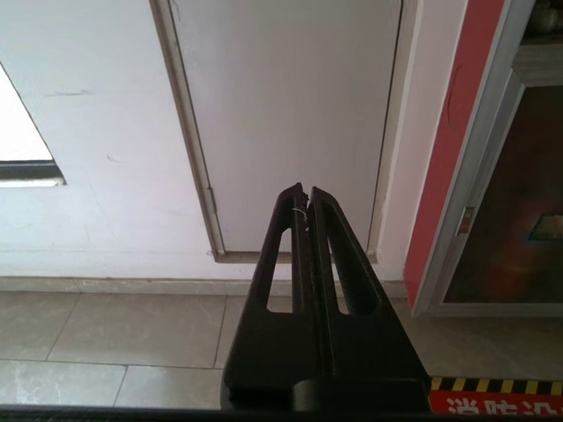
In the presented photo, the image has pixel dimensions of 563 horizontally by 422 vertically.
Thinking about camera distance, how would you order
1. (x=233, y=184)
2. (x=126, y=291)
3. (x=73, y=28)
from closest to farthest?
1. (x=73, y=28)
2. (x=233, y=184)
3. (x=126, y=291)

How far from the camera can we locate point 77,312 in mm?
1429

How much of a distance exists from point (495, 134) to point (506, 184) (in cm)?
14.5

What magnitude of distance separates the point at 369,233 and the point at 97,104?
89.2 cm

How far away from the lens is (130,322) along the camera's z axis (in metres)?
1.384

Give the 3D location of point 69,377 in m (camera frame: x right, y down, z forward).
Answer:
(-0.713, 0.561, 1.243)

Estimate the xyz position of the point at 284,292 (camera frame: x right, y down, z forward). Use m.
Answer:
(0.010, 0.304, 1.429)

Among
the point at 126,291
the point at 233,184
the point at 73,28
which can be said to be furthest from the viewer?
the point at 126,291

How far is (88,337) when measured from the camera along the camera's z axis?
1346 mm

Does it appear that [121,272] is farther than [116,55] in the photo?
Yes

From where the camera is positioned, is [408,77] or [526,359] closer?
[408,77]

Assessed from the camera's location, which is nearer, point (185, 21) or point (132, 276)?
point (185, 21)

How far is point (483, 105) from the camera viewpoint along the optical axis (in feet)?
2.394

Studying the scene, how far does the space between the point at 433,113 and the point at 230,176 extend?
57.5 centimetres

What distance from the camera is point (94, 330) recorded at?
1.368m

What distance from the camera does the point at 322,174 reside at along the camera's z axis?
1.116 m

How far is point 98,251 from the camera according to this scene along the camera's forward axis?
134.5cm

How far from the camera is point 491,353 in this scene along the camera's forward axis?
121.3 cm

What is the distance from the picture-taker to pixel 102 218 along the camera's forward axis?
123.6 cm

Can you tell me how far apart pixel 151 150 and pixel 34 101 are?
1.027ft

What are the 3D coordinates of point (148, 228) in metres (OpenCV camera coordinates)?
(-0.446, 0.059, 1.255)

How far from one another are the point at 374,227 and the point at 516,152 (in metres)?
0.517

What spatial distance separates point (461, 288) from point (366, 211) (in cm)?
35.0
